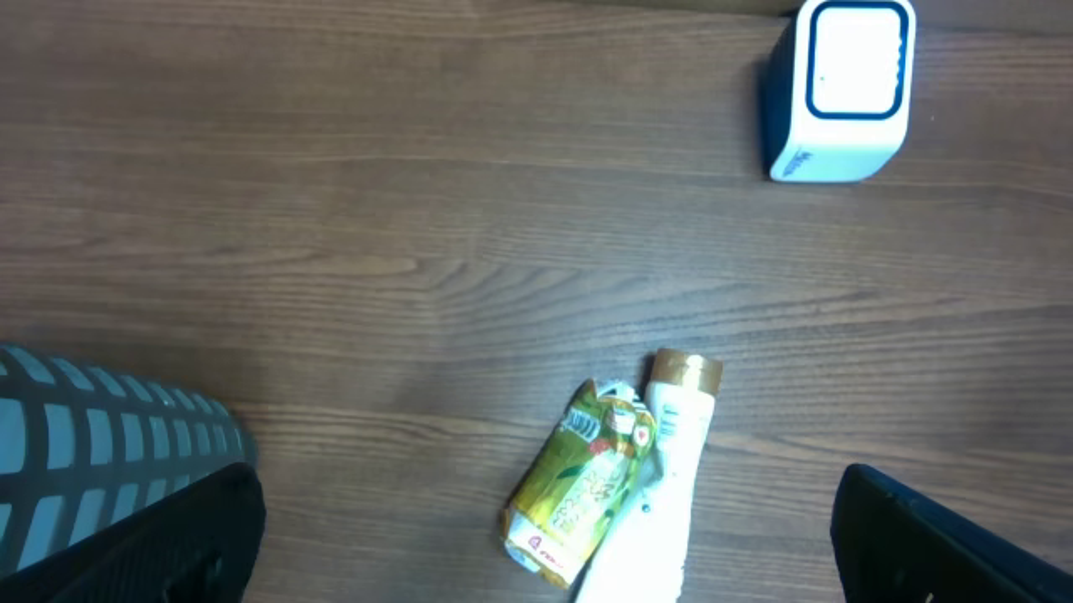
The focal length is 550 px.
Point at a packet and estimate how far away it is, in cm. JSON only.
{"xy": [575, 486], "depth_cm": 36.3}
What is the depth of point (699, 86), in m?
0.477
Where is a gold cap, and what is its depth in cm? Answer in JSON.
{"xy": [683, 369], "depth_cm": 37.7}
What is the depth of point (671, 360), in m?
0.383
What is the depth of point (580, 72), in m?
0.479
